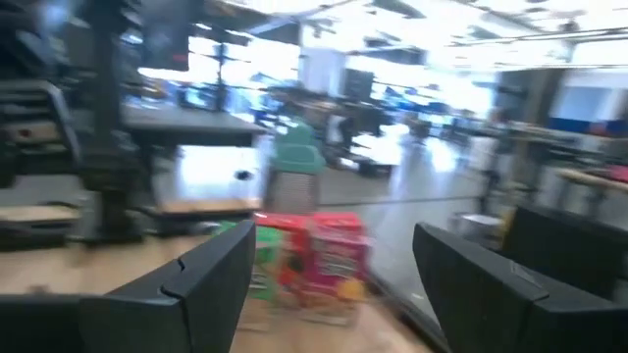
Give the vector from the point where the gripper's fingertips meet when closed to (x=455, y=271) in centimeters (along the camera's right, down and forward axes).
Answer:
(2.6, 0.5, -2.9)

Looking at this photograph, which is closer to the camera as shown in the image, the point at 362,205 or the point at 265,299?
the point at 265,299

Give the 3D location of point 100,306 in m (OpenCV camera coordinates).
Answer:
(-0.026, 0.016, 0.039)

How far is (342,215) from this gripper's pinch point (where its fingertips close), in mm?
363

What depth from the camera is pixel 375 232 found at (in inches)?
111.21

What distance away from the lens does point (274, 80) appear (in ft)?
14.814

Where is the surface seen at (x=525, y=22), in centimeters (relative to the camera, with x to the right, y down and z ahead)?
(291.8, -212.6, 428.8)

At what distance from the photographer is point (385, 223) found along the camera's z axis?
3.077m

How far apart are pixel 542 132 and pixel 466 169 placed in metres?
2.530

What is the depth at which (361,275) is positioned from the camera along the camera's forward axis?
0.394 meters

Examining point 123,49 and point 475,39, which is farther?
point 475,39

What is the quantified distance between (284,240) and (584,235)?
2.166m

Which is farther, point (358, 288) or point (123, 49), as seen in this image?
point (123, 49)

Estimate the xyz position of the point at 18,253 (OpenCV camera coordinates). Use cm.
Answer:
(-44.0, 11.3, 47.4)

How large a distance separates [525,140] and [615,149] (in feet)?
2.438

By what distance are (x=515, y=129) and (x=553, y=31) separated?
290.0 cm

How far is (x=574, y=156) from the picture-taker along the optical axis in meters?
2.551

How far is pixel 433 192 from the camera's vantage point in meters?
4.113

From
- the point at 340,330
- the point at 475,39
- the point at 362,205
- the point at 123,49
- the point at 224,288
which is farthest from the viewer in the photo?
the point at 475,39

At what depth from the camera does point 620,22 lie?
12.560ft

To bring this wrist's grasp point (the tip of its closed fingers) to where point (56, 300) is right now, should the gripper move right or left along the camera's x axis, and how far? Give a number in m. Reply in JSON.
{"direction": "left", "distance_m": 0.039}

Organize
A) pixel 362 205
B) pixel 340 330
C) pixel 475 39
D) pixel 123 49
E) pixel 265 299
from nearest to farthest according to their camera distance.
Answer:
pixel 265 299 < pixel 340 330 < pixel 123 49 < pixel 362 205 < pixel 475 39

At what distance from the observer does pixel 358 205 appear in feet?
11.006

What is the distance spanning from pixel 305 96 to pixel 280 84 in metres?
0.401

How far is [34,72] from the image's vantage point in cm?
28.1

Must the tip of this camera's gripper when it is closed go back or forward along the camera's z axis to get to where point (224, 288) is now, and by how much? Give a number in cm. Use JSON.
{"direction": "back", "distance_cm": 3.1}

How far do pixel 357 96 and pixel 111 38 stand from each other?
445.9 centimetres
